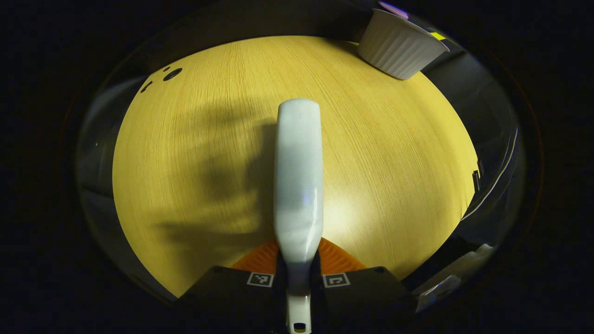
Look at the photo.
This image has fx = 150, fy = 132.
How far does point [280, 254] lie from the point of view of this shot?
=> That's 9.3 centimetres.
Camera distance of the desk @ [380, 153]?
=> Its depth is about 17.7 centimetres.
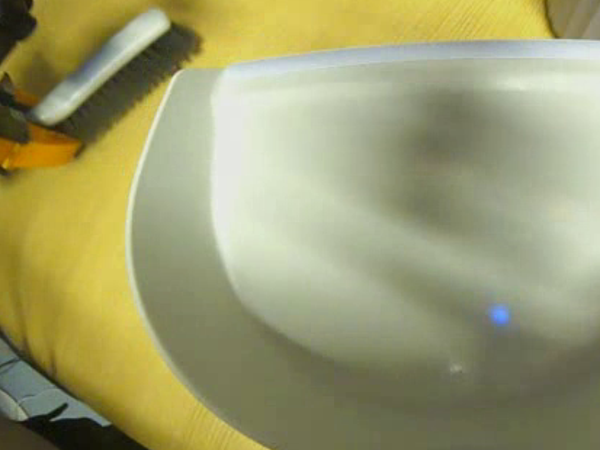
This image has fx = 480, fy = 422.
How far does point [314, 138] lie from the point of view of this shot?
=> That's 17.0 centimetres.
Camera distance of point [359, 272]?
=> Its depth is about 15.9 centimetres.
